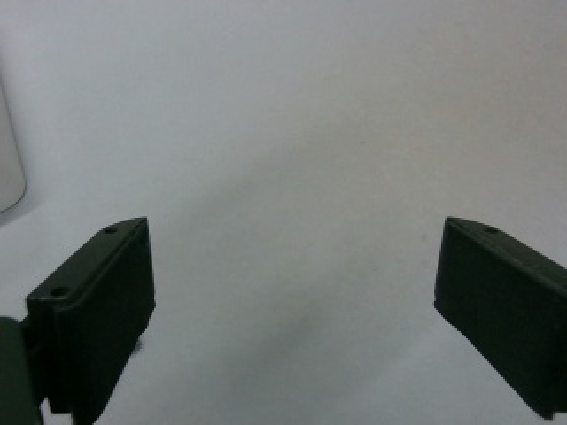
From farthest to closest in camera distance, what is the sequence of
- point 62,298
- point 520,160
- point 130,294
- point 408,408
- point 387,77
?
point 387,77, point 520,160, point 408,408, point 130,294, point 62,298

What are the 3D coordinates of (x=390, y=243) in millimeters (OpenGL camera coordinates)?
(47, -14, -170)

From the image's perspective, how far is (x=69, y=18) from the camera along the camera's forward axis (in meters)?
0.258

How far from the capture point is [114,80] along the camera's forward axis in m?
0.226

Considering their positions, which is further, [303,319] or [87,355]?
[303,319]

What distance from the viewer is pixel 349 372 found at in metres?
0.145

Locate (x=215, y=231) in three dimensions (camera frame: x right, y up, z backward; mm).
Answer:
(-32, -9, -176)

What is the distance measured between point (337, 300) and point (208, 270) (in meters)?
0.057

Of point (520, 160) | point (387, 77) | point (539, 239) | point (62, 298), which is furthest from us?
point (387, 77)

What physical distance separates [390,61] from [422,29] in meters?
0.036

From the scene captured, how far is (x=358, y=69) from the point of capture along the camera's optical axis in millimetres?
223

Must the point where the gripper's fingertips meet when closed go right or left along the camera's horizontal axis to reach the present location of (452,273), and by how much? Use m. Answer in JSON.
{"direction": "right", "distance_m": 0.036}

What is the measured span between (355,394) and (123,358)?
0.307ft

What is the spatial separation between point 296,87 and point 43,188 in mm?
145

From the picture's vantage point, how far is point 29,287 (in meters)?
0.165

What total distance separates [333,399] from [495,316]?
80mm

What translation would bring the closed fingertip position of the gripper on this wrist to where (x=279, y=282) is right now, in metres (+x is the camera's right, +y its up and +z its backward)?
(-0.006, -0.022, -0.049)

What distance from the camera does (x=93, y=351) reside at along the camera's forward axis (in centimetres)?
6.7

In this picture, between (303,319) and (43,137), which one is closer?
(303,319)

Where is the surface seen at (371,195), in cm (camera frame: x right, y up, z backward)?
(4.1, 0.8, -18.2)

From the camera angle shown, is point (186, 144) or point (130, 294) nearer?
point (130, 294)

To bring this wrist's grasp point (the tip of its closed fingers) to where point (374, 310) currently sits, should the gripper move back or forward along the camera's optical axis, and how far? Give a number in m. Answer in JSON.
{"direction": "forward", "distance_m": 0.043}

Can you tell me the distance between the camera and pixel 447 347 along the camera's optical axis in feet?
0.488

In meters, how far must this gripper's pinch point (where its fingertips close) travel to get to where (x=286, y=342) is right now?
0.058

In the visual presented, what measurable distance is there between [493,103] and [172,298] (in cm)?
18.9

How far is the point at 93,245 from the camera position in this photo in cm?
8.1

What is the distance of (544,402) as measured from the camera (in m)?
0.072
